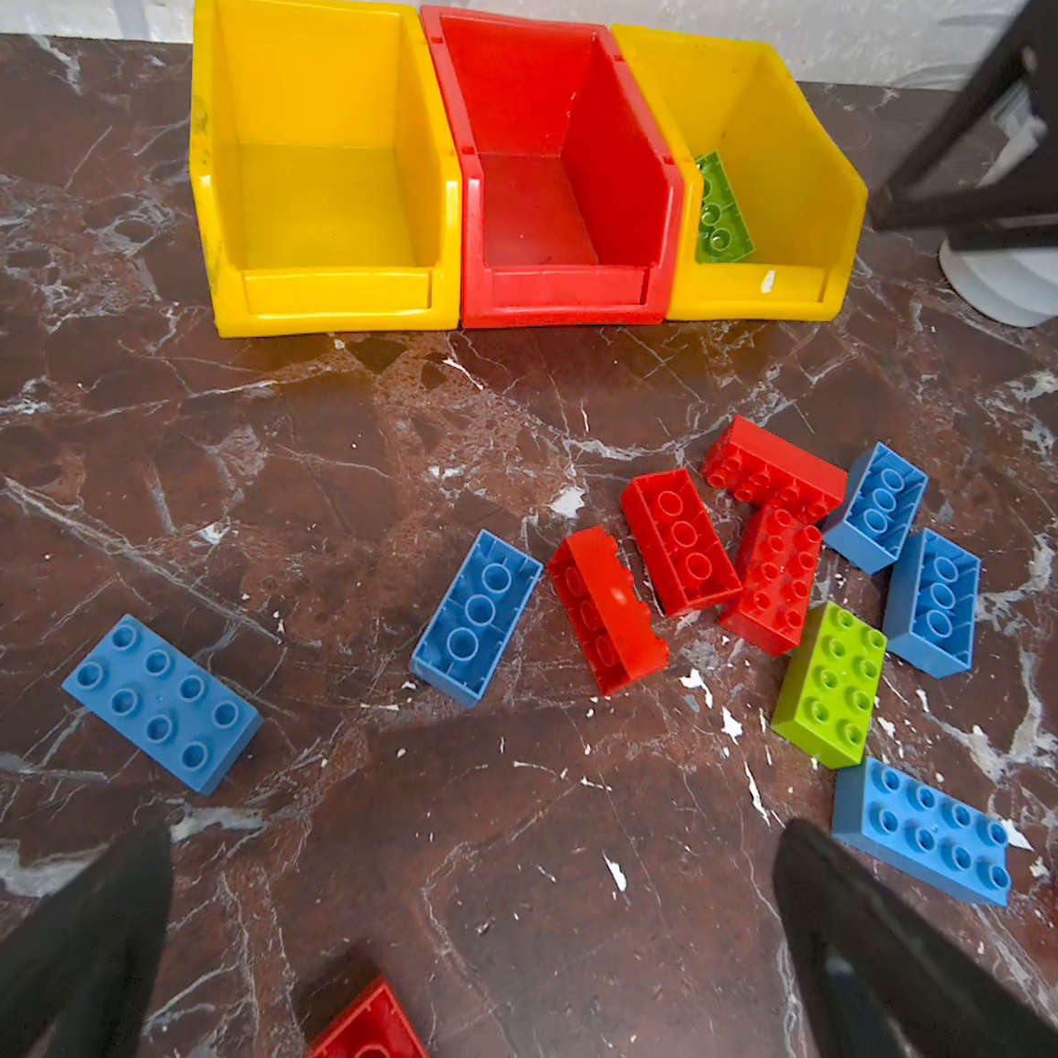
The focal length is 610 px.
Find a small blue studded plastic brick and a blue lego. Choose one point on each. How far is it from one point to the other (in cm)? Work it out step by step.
Small blue studded plastic brick: at (900, 822), depth ≈ 25.0 cm
Blue lego: at (936, 576), depth ≈ 31.1 cm
Difference in the image plane ≈ 10.8 cm
Depth difference = 31.1 - 25.0 = 6.1 cm
Total distance = √(difference in the image plane² + depth difference²) = √(10.8² + 6.1²) = 12.4 cm
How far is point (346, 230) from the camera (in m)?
0.369
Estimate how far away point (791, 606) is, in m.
0.293
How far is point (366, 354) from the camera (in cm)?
33.4
